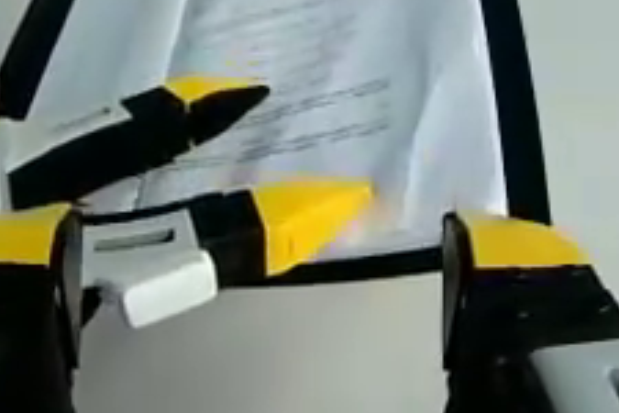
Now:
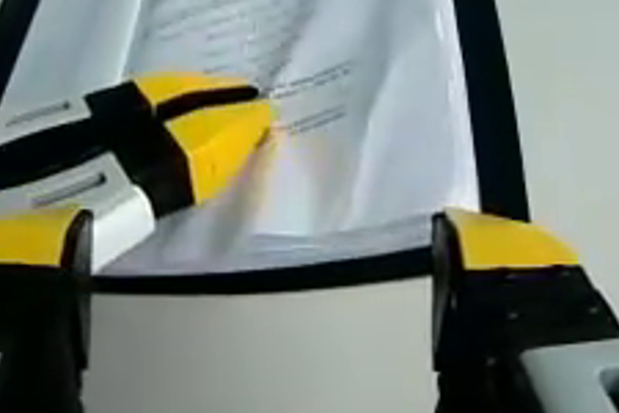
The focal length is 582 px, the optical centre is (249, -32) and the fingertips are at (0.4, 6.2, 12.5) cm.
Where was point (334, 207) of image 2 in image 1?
[382, 212]
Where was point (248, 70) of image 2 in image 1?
[289, 80]
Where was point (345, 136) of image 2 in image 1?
[389, 146]
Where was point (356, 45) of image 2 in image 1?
[396, 61]
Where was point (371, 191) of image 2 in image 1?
[419, 199]
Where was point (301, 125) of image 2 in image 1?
[342, 132]
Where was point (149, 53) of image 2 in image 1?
[192, 62]
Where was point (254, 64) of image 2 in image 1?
[295, 75]
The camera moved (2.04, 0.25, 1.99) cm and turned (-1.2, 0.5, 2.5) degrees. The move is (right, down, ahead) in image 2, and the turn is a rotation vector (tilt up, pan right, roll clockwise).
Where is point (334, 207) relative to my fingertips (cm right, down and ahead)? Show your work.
Same point in image 1: (382, 212)
Lens distortion: too large to triangulate
Depth ≈ 17.7 cm
Right of the camera ≈ 2.8 cm
Down from the camera ≈ 7.8 cm
From the fingertips = (right, down, depth) - fingertips = (2.8, 7.8, 17.7) - (0.4, 6.2, 12.5) = (2.4, 1.6, 5.2) cm
Between the fingers? no
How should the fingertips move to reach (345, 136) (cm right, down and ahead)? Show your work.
Same point in image 1: (389, 146)
Lens distortion: too large to triangulate
Depth ≈ 19.2 cm
Right of the camera ≈ 3.3 cm
Down from the camera ≈ 5.7 cm
From the fingertips = (right, down, depth) - fingertips = (3.3, 5.7, 19.2) - (0.4, 6.2, 12.5) = (2.9, -0.5, 6.7) cm
Between the fingers? no
